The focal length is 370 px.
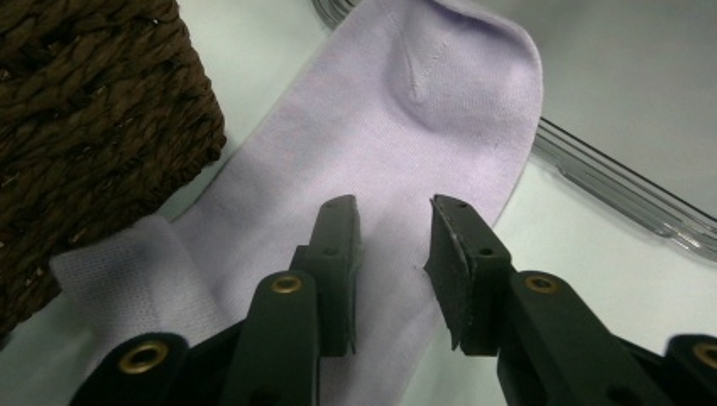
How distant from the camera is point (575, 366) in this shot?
4.7 cm

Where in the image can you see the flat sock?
[406,127]

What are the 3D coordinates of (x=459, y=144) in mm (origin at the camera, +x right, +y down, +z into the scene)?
(36, -20, 129)

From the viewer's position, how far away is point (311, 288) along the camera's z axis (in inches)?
2.56

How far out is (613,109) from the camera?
14.4 centimetres

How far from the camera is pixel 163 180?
10.2 centimetres

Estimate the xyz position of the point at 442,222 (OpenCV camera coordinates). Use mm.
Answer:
(19, 5, 83)

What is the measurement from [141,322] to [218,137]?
57mm

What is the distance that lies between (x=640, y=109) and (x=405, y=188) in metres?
0.105

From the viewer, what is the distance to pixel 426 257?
0.112 m

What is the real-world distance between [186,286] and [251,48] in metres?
0.097

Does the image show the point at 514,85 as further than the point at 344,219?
Yes

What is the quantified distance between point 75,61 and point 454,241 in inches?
3.12

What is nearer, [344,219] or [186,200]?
[344,219]

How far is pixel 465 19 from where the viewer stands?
129 mm

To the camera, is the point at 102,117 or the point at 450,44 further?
the point at 450,44

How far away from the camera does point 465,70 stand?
0.128m

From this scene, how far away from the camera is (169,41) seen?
0.079 meters
